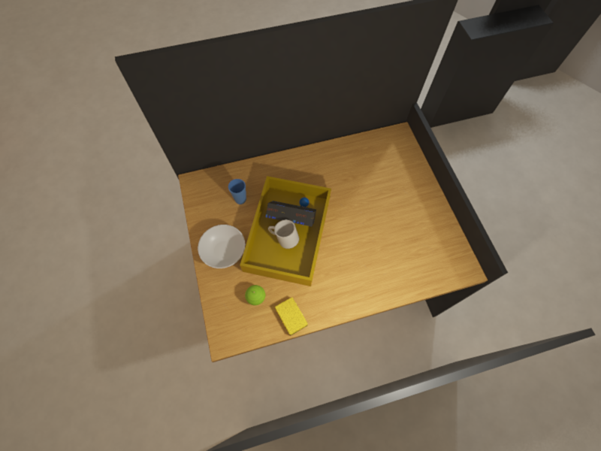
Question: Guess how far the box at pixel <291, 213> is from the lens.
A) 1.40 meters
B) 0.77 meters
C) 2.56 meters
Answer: A) 1.40 meters

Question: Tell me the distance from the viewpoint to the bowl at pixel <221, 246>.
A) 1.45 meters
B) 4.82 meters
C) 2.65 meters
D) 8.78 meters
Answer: A) 1.45 meters

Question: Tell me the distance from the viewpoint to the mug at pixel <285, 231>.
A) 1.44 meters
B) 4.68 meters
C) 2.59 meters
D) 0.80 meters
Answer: A) 1.44 meters

